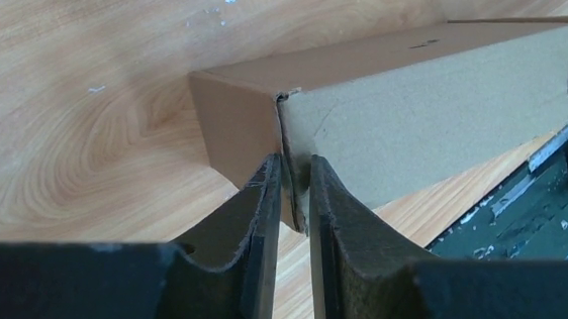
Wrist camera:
Robot, how far forward along the gripper's axis is the box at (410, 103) from your fingertips?
a) 0.3 cm b) 1.4 cm c) 2.7 cm d) 0.7 cm
-> c)
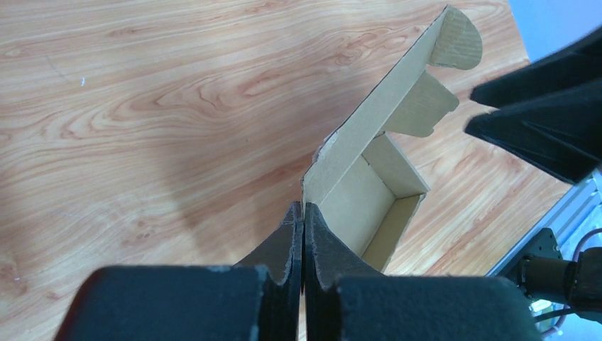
Robot, how far forward along the gripper's axis is the box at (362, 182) from your fingertips?
a) 9.7 cm b) 6.8 cm c) 13.8 cm
-> c)
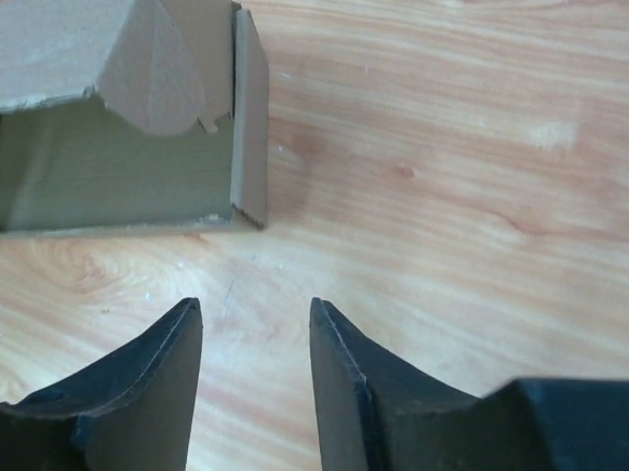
Robot, how far forward along the gripper's axis is the box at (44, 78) from your fingertips?
a) 3.9 cm b) 2.0 cm
-> b)
